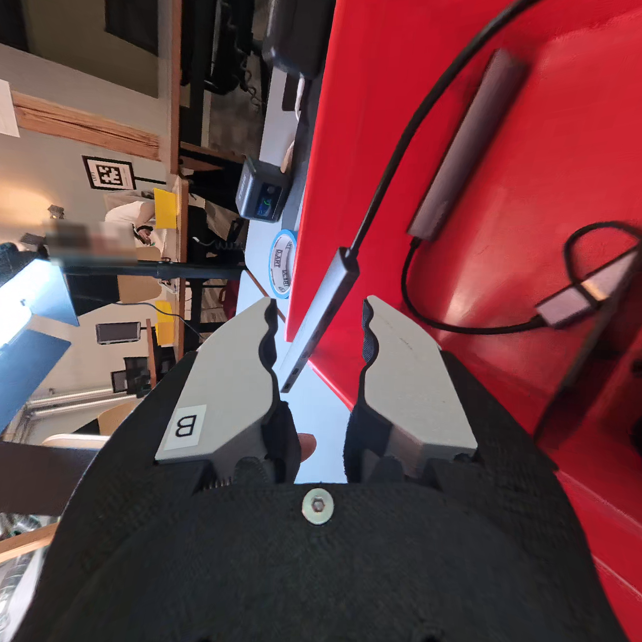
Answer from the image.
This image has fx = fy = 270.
Q1. Looking at this photo, what's the depth of pixel [289, 361]?
A) 0.106 metres B) 0.184 metres C) 0.321 metres D) 0.061 metres
A1. B

Q2. Looking at this photo, what's the depth of pixel [163, 11]?
A) 0.633 metres B) 1.256 metres
A2. B

Q3. Looking at this photo, what's the depth of the grey hub at [318, 321]?
A) 0.097 metres B) 0.146 metres
A3. B

